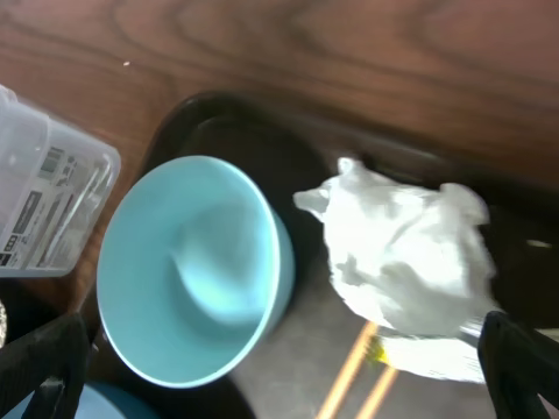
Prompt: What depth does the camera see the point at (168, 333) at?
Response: Roughly 0.233 metres from the viewpoint.

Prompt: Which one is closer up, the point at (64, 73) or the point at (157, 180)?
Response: The point at (157, 180), it seems.

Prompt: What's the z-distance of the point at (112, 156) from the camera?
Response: Approximately 0.297 metres.

